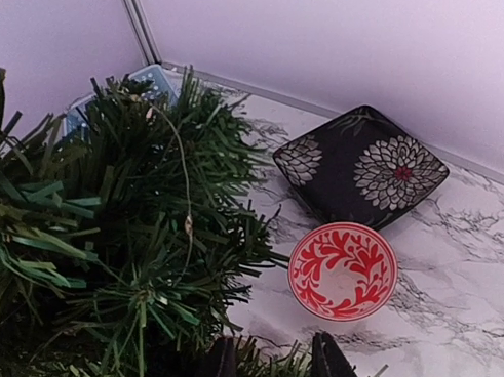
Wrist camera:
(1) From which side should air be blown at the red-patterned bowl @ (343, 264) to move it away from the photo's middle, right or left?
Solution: left
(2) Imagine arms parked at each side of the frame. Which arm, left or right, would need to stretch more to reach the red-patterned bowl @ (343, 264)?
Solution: left
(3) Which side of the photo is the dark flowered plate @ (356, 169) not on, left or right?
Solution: left
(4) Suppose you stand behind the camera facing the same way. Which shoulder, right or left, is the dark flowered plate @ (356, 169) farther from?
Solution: left
